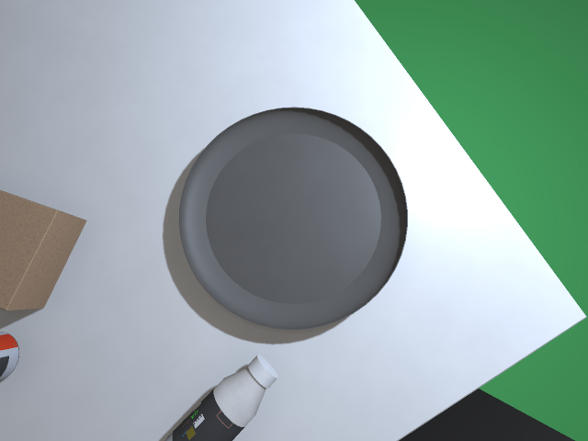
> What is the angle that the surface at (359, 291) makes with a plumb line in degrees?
63 deg
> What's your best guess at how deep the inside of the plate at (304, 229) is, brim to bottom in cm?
1.8 cm
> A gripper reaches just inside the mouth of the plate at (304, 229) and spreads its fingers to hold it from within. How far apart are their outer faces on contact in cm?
25.5 cm
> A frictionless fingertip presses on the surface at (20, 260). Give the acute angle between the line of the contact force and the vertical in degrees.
0 deg
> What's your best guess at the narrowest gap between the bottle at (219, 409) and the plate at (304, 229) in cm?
2.9 cm
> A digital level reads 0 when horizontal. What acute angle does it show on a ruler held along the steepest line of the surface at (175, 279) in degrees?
0 deg
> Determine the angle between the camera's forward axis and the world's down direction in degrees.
12 deg
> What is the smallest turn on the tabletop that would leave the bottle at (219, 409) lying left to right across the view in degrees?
45 deg
